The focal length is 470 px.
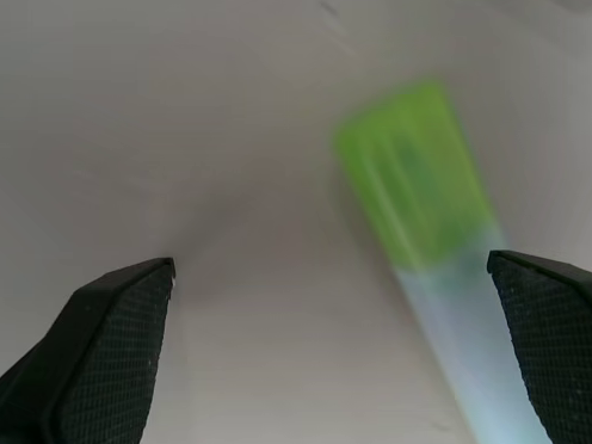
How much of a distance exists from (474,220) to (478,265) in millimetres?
12

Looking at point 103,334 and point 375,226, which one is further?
point 375,226

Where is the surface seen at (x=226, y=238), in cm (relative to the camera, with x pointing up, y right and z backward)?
(-0.4, -1.7, -11.3)

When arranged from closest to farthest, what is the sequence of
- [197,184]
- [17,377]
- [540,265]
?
[17,377] → [540,265] → [197,184]

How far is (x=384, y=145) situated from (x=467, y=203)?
0.087 feet

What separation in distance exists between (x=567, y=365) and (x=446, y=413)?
0.200 ft

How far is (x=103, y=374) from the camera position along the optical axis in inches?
2.55

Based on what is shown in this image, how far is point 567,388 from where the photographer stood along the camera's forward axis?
74 millimetres

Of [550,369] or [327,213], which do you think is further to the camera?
[327,213]

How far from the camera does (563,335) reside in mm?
74

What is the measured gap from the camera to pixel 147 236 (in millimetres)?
109

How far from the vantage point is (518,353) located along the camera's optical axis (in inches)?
3.50

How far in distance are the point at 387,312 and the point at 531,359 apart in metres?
0.041

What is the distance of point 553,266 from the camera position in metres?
0.081

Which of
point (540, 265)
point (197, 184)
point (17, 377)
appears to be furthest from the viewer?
point (197, 184)

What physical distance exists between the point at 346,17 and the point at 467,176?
49 mm

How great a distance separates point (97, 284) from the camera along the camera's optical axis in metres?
0.076

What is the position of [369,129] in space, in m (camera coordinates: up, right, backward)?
(0.022, 0.018, -0.114)

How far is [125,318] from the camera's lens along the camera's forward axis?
74mm

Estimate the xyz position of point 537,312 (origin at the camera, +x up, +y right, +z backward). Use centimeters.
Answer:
(-1.6, 4.3, -8.2)

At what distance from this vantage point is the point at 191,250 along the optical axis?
4.39 inches
